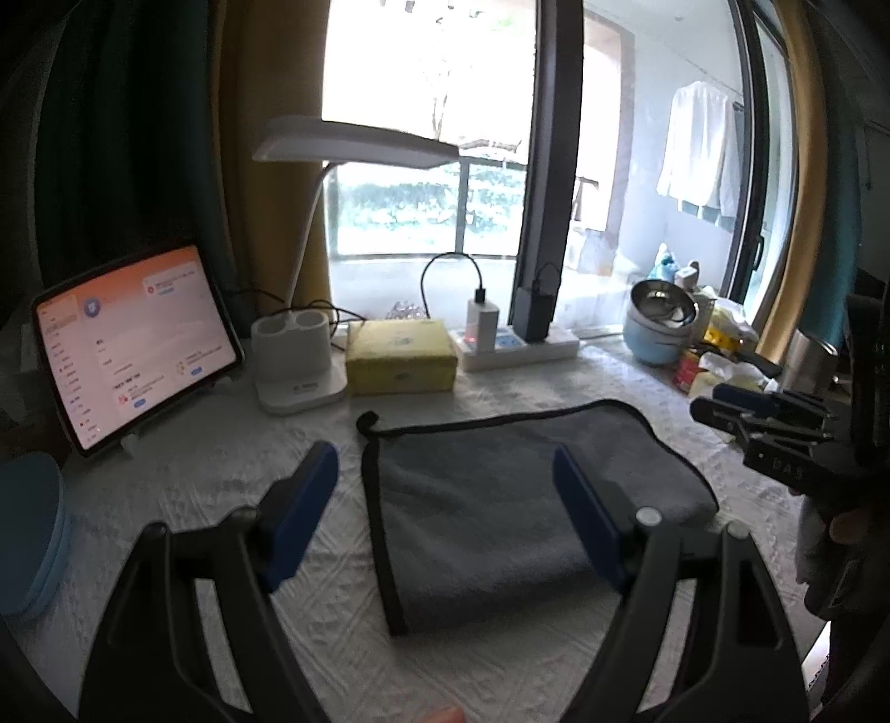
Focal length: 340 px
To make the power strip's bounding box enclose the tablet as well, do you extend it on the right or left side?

Left

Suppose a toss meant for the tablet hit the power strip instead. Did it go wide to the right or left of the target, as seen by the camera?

Right

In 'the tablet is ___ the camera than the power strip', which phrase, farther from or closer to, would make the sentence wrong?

Farther from

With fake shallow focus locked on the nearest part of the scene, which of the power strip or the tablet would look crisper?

The tablet

